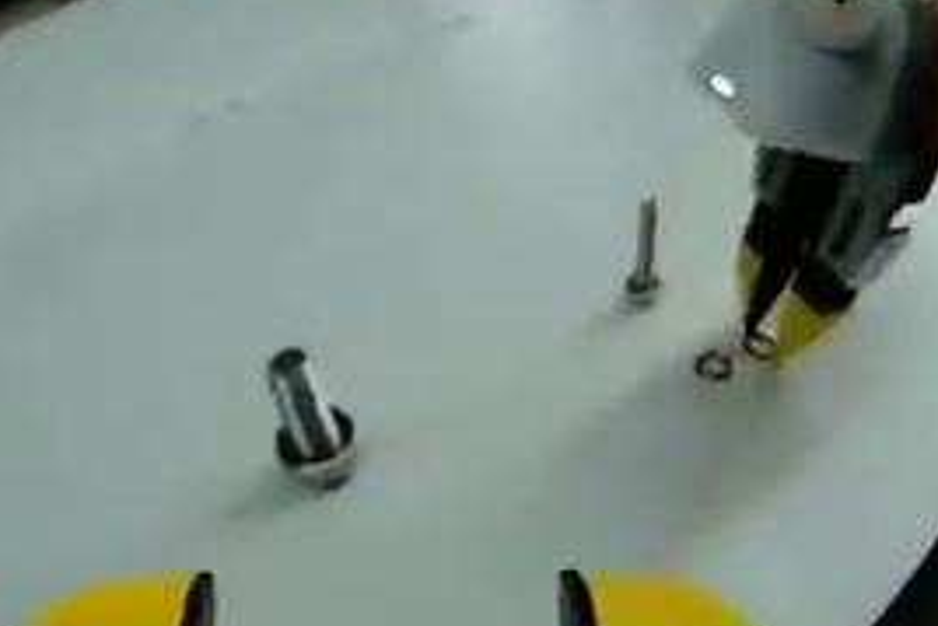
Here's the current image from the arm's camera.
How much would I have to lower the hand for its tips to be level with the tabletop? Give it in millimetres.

150mm

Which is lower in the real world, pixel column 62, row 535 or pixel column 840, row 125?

pixel column 62, row 535

